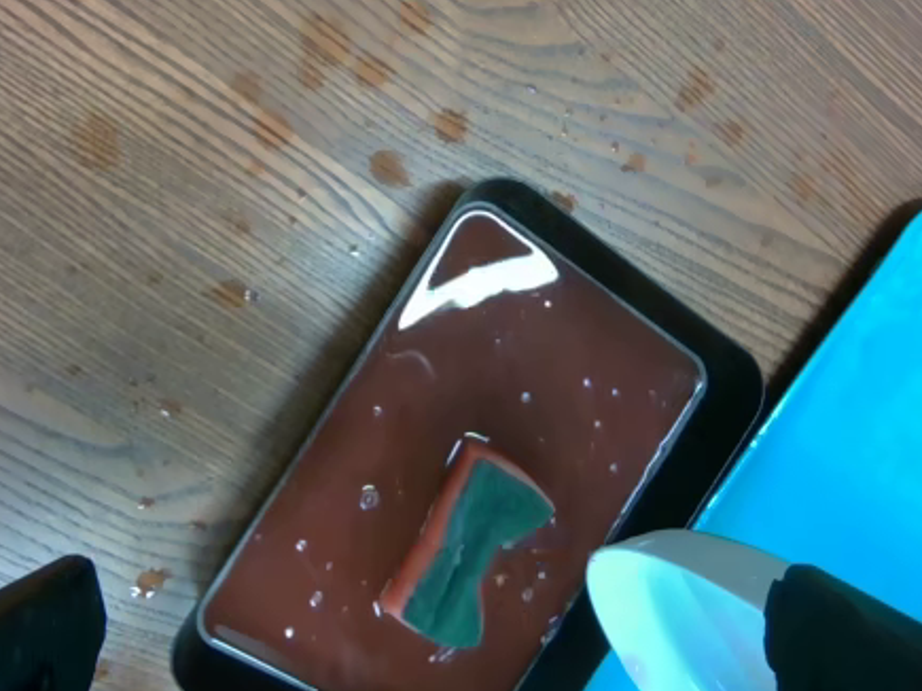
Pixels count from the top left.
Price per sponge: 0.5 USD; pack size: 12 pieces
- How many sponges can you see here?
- Just one
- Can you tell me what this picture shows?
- A black tray of brown liquid with a two-coloured sponge in it sits on a wet, spotted wooden surface, beside a bright blue object and a white curved one.
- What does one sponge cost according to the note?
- 0.5 USD
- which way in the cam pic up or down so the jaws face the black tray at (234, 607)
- The answer is down.
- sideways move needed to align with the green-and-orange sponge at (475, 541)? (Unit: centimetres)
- 1.9 cm right, approximately.
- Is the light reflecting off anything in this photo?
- Yes, there is a bright white glare near the top corner of the brown liquid.
